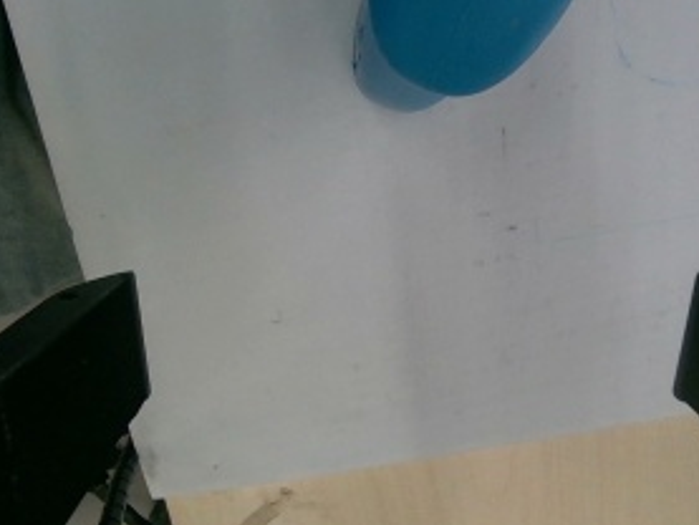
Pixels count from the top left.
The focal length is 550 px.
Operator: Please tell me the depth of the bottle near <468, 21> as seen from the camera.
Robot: About 123 millimeters
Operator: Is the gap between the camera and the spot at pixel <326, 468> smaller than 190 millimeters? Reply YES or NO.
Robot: NO
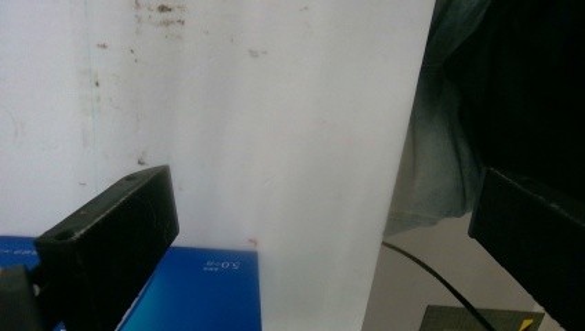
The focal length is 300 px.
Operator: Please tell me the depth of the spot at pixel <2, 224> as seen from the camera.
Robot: About 278 millimeters
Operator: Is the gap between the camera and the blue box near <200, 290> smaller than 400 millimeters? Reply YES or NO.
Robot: YES
